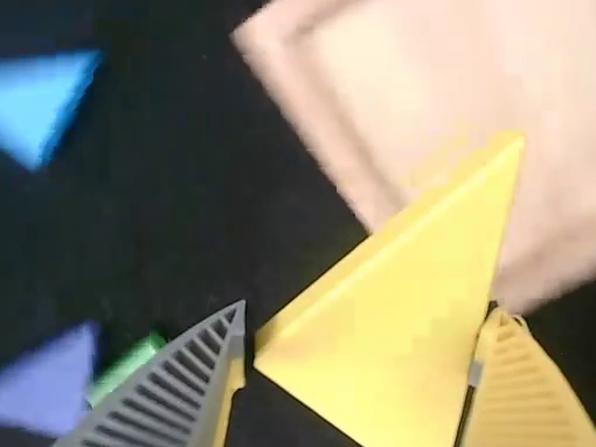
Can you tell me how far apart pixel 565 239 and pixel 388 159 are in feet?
0.197

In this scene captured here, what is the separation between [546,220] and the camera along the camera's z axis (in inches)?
6.54

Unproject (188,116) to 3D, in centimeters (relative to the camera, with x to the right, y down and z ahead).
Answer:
(-3.4, -3.3, 16.6)

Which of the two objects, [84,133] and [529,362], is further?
[84,133]

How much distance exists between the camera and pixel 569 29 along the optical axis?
15.3 centimetres

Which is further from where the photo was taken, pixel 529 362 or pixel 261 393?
pixel 261 393

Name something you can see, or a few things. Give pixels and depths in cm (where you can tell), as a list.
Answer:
- blue triangle [19,96]: 15.9 cm
- yellow triangle [394,359]

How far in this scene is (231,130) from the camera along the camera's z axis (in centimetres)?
16.6

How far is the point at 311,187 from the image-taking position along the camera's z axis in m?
0.169

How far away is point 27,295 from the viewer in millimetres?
186

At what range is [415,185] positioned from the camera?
0.544 ft

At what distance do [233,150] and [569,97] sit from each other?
0.100 m

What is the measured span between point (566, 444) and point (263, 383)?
0.391ft

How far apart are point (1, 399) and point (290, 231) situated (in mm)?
121

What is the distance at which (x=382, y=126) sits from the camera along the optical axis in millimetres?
162

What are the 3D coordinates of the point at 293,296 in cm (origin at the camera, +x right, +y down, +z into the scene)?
(-0.1, 2.5, 17.9)

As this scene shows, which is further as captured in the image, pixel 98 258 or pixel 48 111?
pixel 98 258

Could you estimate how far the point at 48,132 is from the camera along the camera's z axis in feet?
0.531
